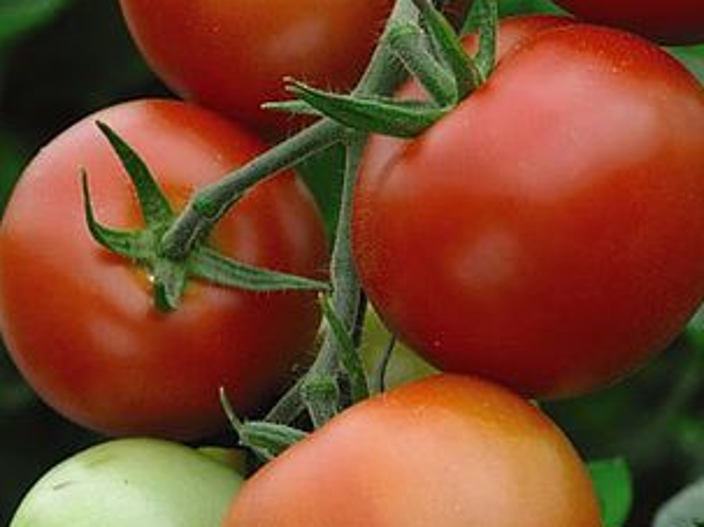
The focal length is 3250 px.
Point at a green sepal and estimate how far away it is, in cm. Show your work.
Pixel: (370, 112)
Endpoints: (293, 96), (437, 121)
Span in pixels = √((437 − 293)² + (121 − 96)²) = 146 px
Physical span ≈ 2.5 cm
Distance from the camera = focal length × physical span / span in pixels = 3250 × 2.5 / 146 = 55.7 cm
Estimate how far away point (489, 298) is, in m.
0.551
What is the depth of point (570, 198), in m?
0.551
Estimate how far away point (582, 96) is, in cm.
55.4
